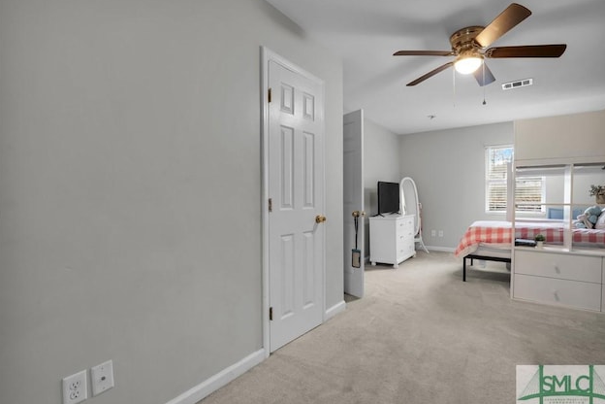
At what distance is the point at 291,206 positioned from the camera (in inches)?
92.6

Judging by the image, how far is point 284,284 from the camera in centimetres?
229

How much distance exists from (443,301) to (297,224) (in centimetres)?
186

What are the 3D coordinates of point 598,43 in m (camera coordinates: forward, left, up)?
(2.67, -2.55, 1.36)

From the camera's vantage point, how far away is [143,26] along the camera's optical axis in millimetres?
1461

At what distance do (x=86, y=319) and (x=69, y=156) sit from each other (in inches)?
25.7

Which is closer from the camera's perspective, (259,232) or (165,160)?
(165,160)

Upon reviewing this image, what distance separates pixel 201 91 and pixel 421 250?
5492mm

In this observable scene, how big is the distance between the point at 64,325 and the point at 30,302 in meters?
0.16

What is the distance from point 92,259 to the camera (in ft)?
4.25

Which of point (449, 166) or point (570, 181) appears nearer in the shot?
point (570, 181)

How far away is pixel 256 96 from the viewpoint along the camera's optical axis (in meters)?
2.06

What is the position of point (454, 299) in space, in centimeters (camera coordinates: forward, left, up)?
(324, -157, -101)

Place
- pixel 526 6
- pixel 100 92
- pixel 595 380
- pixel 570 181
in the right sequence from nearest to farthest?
pixel 100 92, pixel 595 380, pixel 526 6, pixel 570 181

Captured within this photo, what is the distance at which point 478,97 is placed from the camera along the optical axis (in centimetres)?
417

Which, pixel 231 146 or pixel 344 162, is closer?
pixel 231 146

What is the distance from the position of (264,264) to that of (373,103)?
10.4ft

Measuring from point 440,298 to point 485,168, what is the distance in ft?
11.6

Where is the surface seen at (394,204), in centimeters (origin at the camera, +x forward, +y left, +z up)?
(545, -159, -4)

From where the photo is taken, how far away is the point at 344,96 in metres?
4.10

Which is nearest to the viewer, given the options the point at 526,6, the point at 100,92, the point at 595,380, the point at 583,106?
the point at 100,92

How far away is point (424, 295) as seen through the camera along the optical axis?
11.1 feet

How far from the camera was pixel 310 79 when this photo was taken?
2.55 m
